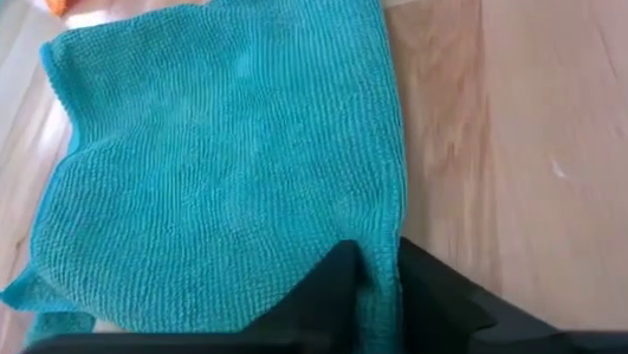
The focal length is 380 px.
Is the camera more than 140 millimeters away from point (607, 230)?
No

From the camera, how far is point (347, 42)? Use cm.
12.6 centimeters

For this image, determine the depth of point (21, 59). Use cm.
22.6 centimeters

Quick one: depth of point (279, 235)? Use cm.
10.8 centimeters

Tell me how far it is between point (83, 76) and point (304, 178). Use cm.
10.7 centimeters

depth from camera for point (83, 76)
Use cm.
15.8 centimeters

